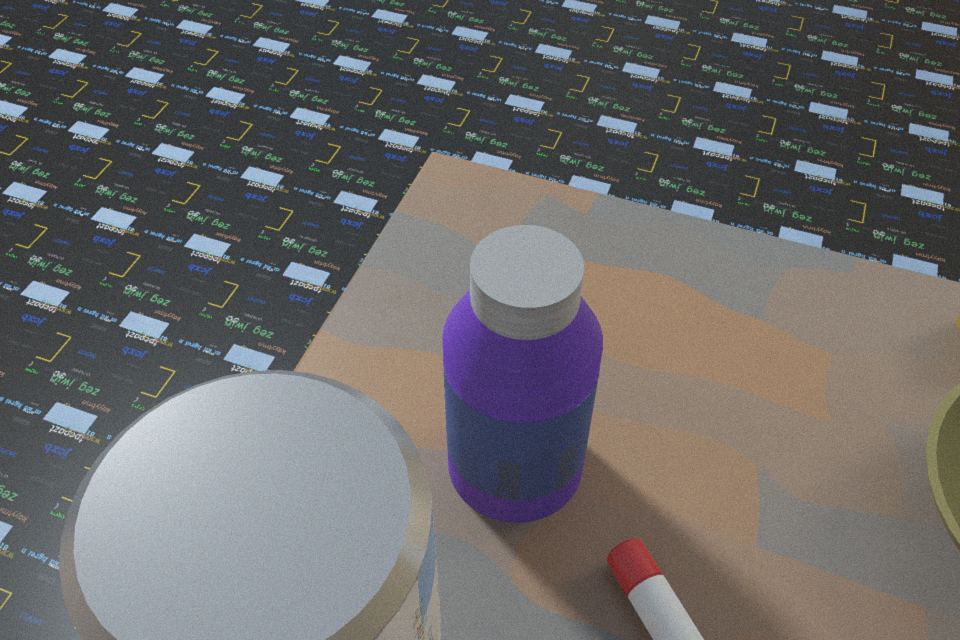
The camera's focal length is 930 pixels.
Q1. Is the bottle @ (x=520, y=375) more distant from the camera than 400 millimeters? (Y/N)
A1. N

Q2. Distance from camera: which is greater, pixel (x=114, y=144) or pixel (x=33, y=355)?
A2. Of pixel (x=114, y=144) and pixel (x=33, y=355), the more remote from the camera is pixel (x=114, y=144).

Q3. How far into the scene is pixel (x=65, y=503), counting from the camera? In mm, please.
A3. Pixel (x=65, y=503) appears at a camera distance of 1101 millimeters.

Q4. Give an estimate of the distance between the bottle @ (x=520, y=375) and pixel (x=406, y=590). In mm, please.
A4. The Euclidean distance from the bottle @ (x=520, y=375) to pixel (x=406, y=590) measures 84 millimeters.

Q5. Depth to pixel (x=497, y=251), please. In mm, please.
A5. In this image, the depth of pixel (x=497, y=251) is roughly 247 millimeters.

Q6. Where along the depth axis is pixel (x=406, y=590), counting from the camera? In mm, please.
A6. Pixel (x=406, y=590) appears at a camera distance of 178 millimeters.

